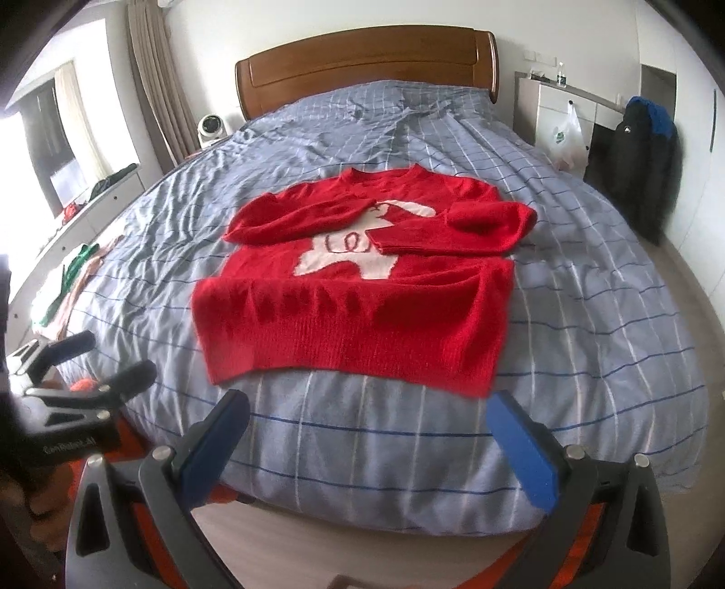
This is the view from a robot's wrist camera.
camera to pixel (361, 359) distance pls
Use cm. -> Around 23.7 cm
How far does pixel (148, 184) lie from the point of view of this shot? Use cm. -> Around 162.8 cm
200 cm: is pixel (352, 117) farther than that from the camera? -> No
In this picture, how far from the camera is pixel (229, 111)? Use cm. -> Around 166.4 cm
